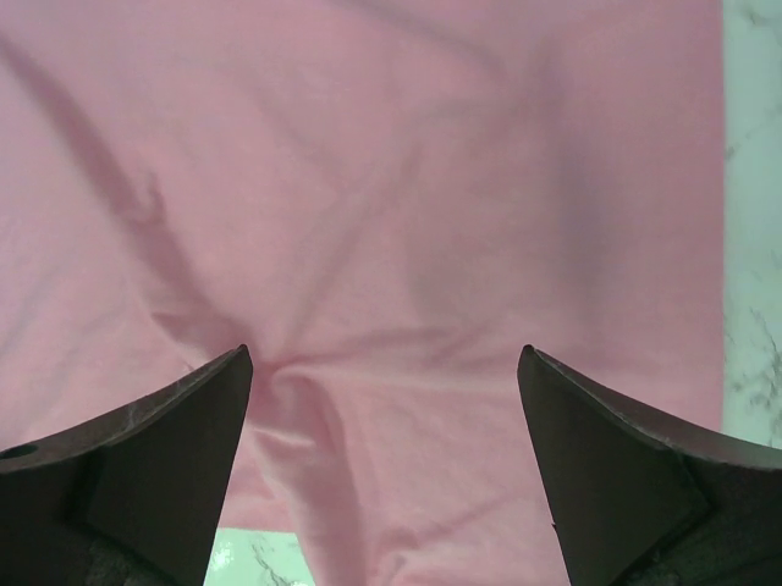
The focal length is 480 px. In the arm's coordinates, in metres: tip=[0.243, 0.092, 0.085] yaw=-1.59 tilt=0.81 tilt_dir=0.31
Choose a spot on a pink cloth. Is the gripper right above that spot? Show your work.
Pink cloth: pixel (386, 194)
Going straight down, the gripper lands at: (436, 321)
Gap right in the picture: about -0.023 m
Gap up in the picture: about 0.059 m
Picture right, in the arm's axes = (cos(yaw), sin(yaw)) = (cos(-1.59), sin(-1.59)) = (-0.019, -1.000)
Picture up, in the arm's axes = (-sin(yaw), cos(yaw)) = (1.000, -0.019)
Move = gap right * picture right + gap up * picture up = -0.023 * (-0.019, -1.000) + 0.059 * (1.000, -0.019) = (0.059, 0.022) m
Goal = tip + move = (0.243, 0.092) + (0.059, 0.022) = (0.302, 0.114) m
Length of the move = sqrt(0.059^2 + 0.022^2) = 0.063 m
Lined up (within 0.02 m)? 0.063 >= 0.02, so no
